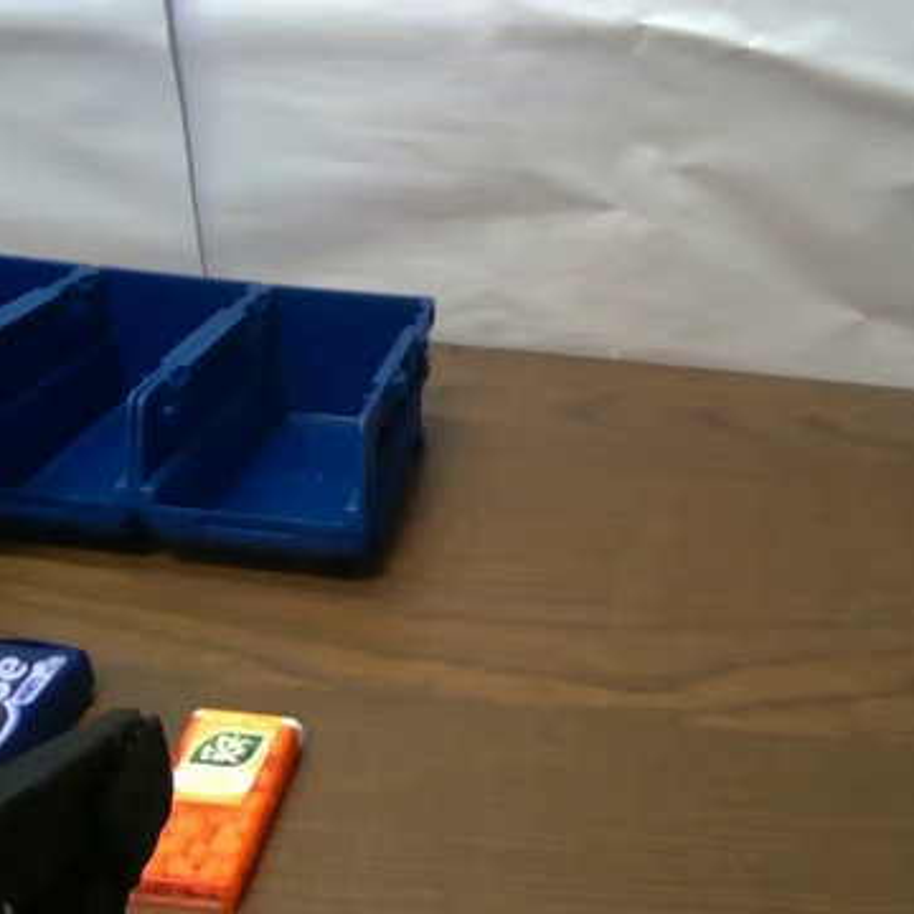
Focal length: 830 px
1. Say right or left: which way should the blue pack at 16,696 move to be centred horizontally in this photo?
right
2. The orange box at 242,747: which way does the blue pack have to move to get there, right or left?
right
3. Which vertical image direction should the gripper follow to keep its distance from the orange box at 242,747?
up
